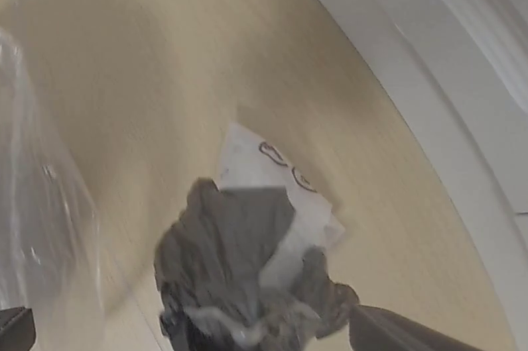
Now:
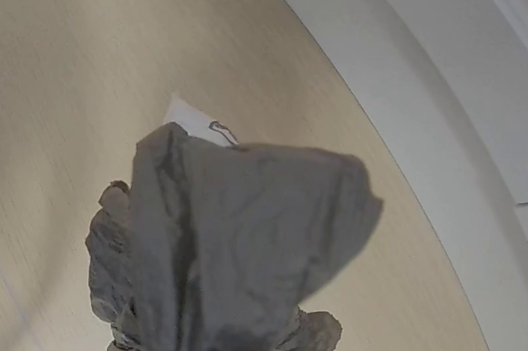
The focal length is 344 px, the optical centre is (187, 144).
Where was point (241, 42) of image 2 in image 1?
[297, 62]
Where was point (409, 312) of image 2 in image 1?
[439, 293]
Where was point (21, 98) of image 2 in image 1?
[122, 115]
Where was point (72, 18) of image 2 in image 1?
[158, 48]
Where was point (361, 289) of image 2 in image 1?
[396, 271]
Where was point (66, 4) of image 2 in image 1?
[151, 36]
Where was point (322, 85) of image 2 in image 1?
[368, 97]
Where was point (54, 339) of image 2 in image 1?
[151, 300]
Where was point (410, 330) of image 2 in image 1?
[439, 309]
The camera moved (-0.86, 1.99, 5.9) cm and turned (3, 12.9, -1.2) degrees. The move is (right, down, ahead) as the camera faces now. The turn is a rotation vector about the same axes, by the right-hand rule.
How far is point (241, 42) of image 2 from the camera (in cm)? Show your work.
Match in image 1: (297, 62)
Lens distortion: small
Without the rotation = (297, 62) rotated by (-3, -12.9, 1.2) degrees = (217, 85)
Parallax in y = 85 - 42 = 43 px
Pixels from centre = 85 - 144 = -59 px
Depth = (focal length · move down - pixels from centre · move ahead) / parallax = (344 · 1.99 - (-59) · 5.9) / 43 = (684.56 - (-348.1)) / 43 = 1032.66 / 43 = 24.0 cm
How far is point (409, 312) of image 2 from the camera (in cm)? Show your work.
Match in image 1: (439, 293)
Lens distortion: too large to triangulate
Depth ≈ 19.7 cm
